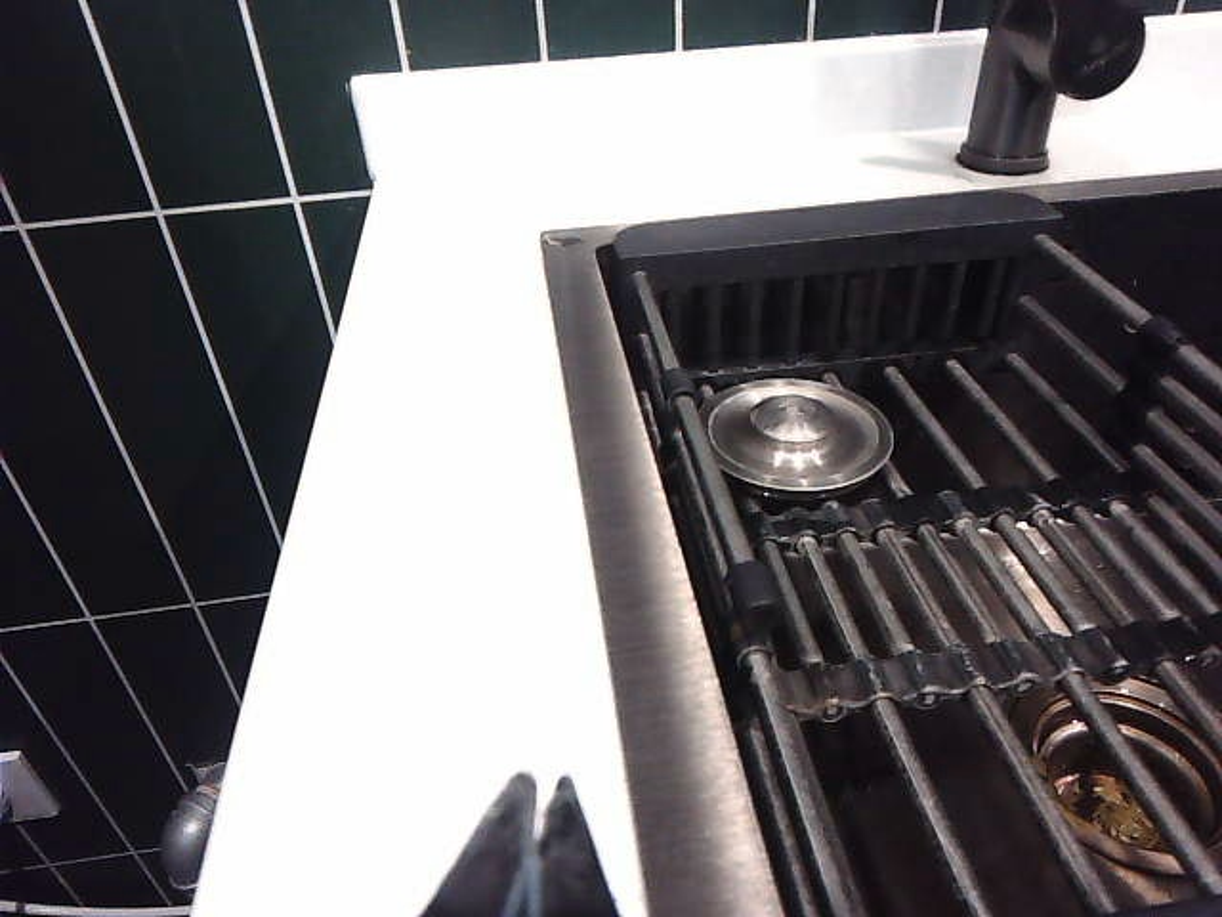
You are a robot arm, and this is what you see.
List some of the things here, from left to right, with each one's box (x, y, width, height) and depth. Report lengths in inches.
black kitchen sink: [544, 174, 678, 743]; 15.6 in
black faucet: [959, 0, 187, 174]; 16.1 in

